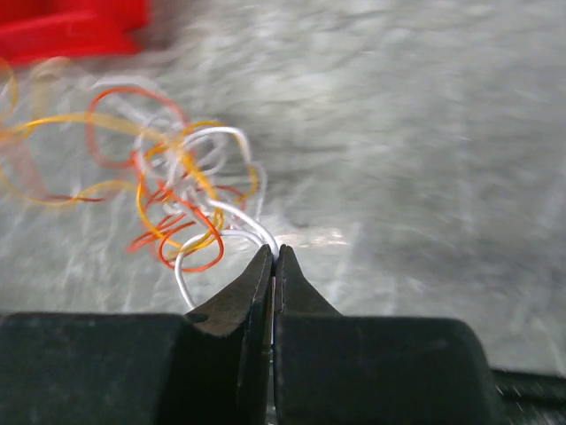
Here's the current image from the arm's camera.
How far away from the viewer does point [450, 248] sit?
About 194mm
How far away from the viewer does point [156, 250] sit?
About 268mm
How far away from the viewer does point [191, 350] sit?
About 38mm
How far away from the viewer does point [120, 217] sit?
About 275mm
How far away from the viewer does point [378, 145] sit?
About 198mm
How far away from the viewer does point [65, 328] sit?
About 33mm
